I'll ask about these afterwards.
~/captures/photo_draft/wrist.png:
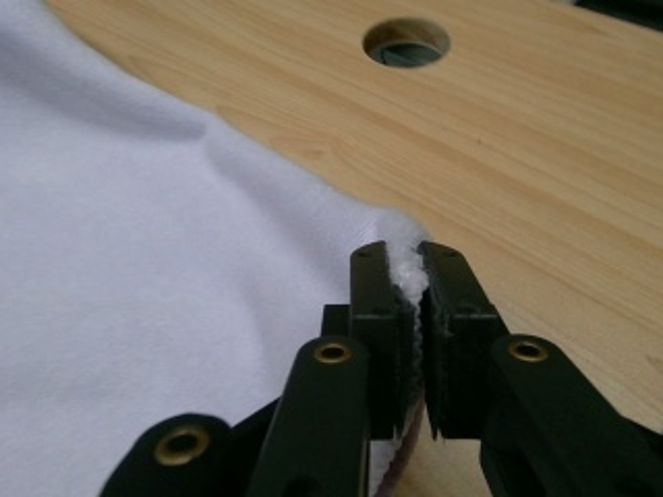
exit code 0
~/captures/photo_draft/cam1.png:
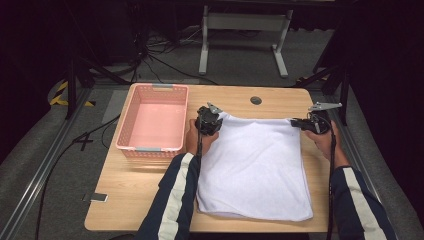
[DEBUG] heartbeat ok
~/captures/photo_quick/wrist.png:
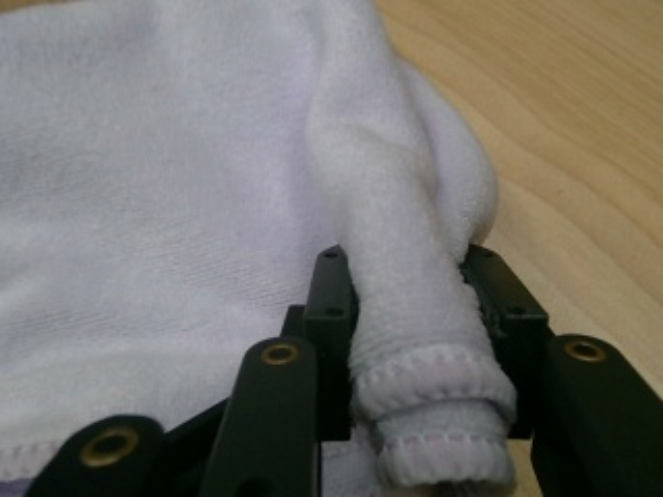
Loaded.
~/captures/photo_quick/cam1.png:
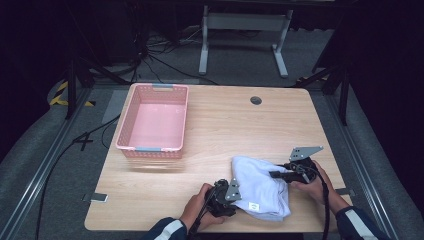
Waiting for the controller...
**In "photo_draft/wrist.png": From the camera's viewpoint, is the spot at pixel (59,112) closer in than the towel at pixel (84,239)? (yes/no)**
No

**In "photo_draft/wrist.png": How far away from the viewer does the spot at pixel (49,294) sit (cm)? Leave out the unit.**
18.1

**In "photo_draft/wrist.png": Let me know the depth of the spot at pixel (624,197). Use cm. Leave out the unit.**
18.1

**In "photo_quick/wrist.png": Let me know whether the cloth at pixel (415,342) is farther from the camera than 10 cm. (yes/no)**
No

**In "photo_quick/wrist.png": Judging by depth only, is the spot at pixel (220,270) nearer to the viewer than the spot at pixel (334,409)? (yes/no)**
No

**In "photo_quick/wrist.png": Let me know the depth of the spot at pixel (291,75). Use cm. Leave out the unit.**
16.5

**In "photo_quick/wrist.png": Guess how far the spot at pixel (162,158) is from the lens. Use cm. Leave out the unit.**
15.2

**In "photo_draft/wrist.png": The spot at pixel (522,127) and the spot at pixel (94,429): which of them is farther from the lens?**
spot at pixel (522,127)

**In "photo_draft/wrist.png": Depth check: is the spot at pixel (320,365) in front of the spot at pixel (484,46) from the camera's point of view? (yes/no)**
Yes

